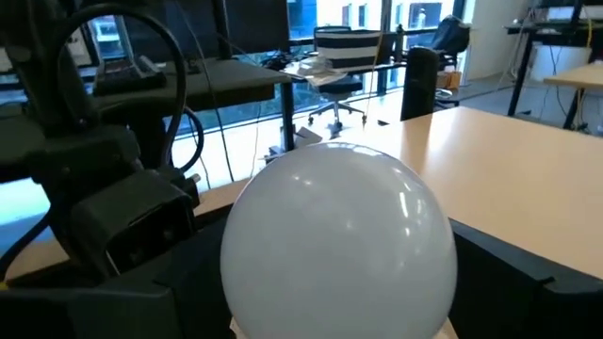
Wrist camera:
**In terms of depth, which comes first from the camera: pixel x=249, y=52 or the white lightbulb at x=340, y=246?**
Closer: the white lightbulb at x=340, y=246

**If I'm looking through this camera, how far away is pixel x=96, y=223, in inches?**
Around 5.5 inches.

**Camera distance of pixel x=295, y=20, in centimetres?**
Looks like 330.0 centimetres.

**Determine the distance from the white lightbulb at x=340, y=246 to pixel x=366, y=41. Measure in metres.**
roughly 2.313 metres

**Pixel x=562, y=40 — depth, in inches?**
Maybe 98.7 inches.

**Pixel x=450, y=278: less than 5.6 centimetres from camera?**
Nope.

